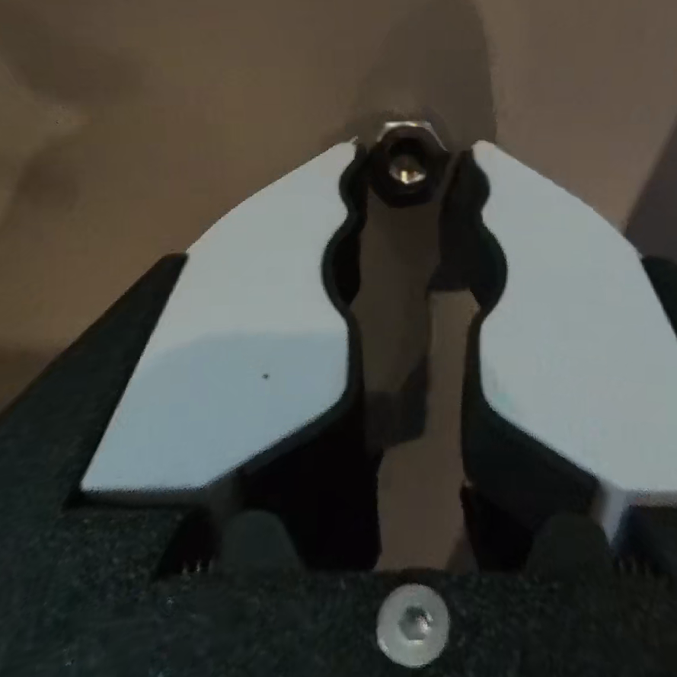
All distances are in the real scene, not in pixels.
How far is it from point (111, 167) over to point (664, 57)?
13.4 cm
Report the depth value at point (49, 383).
8.1 cm
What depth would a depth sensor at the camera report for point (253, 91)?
13.8 cm
